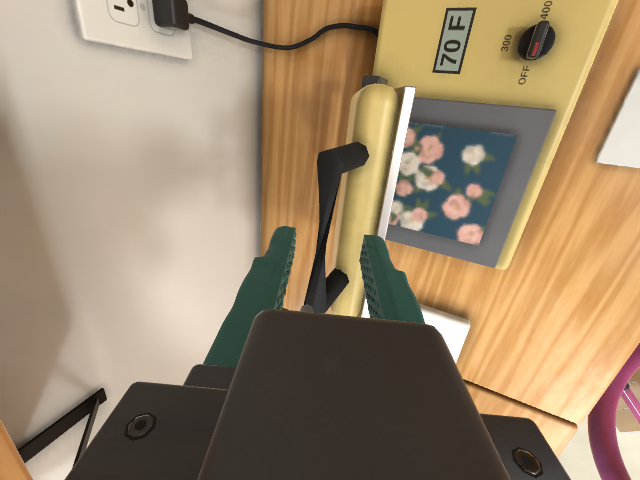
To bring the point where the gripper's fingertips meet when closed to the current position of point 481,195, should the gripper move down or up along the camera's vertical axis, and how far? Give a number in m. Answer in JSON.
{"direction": "up", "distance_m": 0.050}

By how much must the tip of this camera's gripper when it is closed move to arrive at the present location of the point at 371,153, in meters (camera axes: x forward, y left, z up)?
(0.013, -0.026, 0.055)

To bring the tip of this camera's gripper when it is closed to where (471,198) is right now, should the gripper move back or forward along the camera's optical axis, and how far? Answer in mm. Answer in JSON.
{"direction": "forward", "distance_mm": 160}

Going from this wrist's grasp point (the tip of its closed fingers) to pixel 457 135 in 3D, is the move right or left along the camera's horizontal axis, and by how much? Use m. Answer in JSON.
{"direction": "right", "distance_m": 0.138}

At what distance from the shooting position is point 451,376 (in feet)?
0.133

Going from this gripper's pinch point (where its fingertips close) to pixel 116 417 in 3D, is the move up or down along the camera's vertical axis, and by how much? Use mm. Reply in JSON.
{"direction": "down", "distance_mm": 29}

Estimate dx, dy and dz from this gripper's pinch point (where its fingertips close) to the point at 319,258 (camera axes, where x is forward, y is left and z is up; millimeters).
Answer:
(6, 5, -8)

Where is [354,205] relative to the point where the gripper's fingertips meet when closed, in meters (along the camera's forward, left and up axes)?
(0.029, -0.018, 0.025)

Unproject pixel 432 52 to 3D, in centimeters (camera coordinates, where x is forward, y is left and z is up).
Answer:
(30.9, -11.5, 19.2)

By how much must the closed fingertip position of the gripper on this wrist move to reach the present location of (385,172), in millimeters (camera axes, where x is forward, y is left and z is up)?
(26, -38, 46)

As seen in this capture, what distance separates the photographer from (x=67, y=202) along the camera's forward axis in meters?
0.270

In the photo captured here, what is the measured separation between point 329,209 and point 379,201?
5.2 cm

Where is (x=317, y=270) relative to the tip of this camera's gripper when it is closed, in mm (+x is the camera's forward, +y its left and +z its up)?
(8, 6, -16)

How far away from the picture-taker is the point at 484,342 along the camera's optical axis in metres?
0.446

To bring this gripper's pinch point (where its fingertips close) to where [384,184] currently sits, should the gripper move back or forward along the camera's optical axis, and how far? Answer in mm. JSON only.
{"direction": "forward", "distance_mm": 27}

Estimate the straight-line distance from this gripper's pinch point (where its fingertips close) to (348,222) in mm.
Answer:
40

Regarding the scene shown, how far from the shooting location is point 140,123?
0.311m

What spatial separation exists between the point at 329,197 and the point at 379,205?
2.34 inches

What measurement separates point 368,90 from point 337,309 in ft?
0.502

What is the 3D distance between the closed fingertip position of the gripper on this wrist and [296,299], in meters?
0.428
